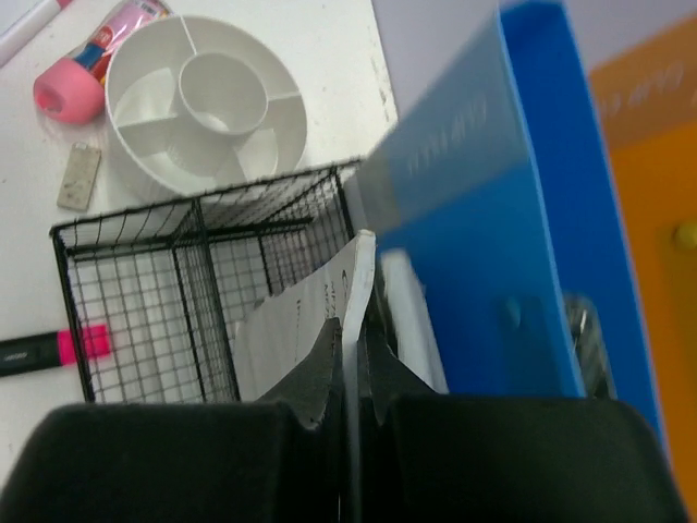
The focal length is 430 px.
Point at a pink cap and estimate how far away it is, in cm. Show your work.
Pixel: (69, 95)
Endpoints: (48, 116), (89, 74)
Span in pixels = sqrt((89 - 48)^2 + (116 - 74)^2) = 59 px
Physical span: about 4.6 cm
Depth = focal length * physical span / span in pixels = 430 * 4.6 / 59 = 33.5 cm
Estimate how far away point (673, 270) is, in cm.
16.4
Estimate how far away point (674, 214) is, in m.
0.16
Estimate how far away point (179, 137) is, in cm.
31.3
